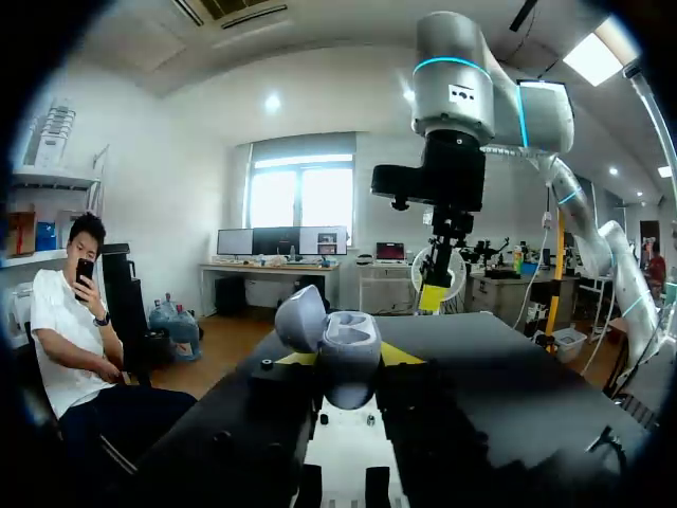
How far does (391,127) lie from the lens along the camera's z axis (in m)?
2.566

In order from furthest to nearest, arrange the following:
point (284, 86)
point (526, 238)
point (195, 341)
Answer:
point (526, 238) > point (284, 86) > point (195, 341)

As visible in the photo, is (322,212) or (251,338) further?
(322,212)

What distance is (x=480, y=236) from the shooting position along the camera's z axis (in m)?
2.579

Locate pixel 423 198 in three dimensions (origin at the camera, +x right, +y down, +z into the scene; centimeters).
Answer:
(7.2, -5.8, 19.9)

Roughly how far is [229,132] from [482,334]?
3.372 meters

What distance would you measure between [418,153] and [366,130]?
2.543ft

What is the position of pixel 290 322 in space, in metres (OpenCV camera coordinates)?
(-0.028, 0.030, 0.102)

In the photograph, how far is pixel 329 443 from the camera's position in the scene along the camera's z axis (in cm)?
19.2

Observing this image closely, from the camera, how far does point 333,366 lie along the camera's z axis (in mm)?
96

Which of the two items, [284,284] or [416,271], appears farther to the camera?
[284,284]

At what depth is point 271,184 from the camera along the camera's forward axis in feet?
9.848

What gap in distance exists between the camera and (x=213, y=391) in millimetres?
266

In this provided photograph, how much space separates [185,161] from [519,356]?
3141mm

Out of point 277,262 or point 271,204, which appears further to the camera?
point 271,204

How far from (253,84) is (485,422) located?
2.602 meters

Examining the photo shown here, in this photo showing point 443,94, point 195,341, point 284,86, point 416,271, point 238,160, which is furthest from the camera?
point 238,160

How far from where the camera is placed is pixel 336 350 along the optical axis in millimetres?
96

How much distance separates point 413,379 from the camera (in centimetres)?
8.7

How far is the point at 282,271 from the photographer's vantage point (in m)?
2.143

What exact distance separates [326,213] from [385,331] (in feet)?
8.358

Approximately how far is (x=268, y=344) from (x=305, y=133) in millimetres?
3024

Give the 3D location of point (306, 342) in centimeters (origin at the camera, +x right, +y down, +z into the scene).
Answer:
(-2.0, 4.0, 10.1)
